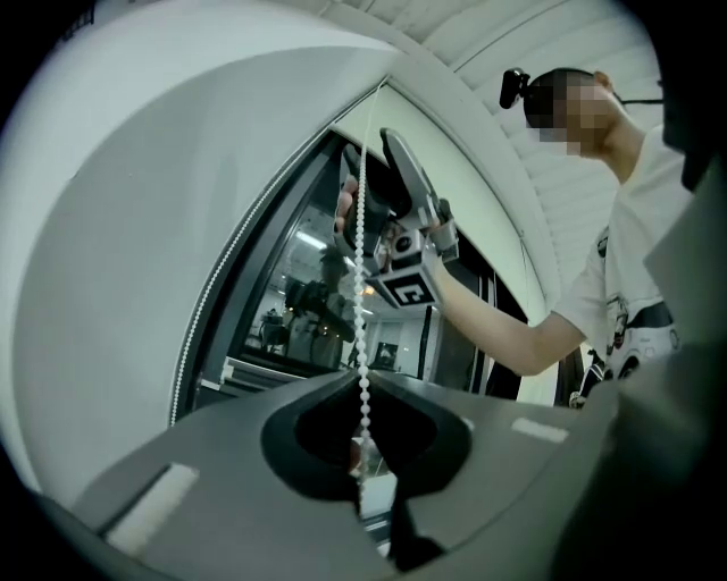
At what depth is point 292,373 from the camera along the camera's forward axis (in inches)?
10.19

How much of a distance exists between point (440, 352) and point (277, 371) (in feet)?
1.48

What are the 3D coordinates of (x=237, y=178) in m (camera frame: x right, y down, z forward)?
(-0.235, -0.207, 0.249)

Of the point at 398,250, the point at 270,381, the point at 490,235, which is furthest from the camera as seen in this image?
the point at 490,235

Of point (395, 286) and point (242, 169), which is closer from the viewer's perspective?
point (395, 286)

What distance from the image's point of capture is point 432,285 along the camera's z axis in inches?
6.21

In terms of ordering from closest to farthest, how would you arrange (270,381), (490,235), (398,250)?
(398,250)
(270,381)
(490,235)

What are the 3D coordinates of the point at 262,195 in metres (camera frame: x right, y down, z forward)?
(-0.178, -0.166, 0.260)

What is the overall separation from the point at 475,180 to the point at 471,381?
108.4 centimetres

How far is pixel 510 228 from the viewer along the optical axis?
1033mm

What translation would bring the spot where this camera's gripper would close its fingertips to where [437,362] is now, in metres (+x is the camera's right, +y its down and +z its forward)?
(0.222, 0.174, 0.363)

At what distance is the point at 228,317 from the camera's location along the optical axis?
0.20 m

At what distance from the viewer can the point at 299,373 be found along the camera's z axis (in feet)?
0.87

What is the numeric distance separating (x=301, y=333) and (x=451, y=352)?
1.586ft

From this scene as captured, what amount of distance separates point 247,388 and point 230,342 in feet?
0.25

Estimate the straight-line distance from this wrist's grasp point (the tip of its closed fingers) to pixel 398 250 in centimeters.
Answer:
10.9

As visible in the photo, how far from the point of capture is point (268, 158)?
0.28m

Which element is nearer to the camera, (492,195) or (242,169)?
(242,169)

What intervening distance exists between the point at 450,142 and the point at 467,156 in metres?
0.15

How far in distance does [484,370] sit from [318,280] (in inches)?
26.47

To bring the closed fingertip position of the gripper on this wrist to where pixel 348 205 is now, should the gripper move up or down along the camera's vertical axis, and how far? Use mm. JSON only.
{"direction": "up", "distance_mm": 139}

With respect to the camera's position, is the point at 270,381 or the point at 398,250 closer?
the point at 398,250

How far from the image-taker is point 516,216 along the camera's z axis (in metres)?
1.09

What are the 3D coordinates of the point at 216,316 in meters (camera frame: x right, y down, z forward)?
(-0.203, 0.039, 0.195)

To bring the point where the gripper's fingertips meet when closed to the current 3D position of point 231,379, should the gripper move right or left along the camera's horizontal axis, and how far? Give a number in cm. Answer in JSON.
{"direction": "left", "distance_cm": 19.6}

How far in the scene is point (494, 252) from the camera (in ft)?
2.27

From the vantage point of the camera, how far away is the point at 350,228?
167mm
